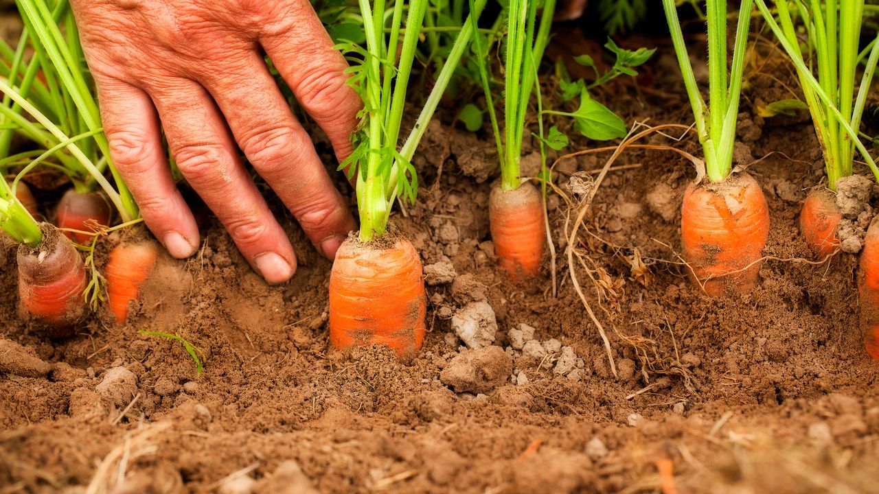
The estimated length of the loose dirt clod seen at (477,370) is 2.7 centimeters.
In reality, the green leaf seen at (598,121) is 1.5 centimeters wide.
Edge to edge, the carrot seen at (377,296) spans 3.6 centimeters.
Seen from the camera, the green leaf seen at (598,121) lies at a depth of 37.0 centimeters.
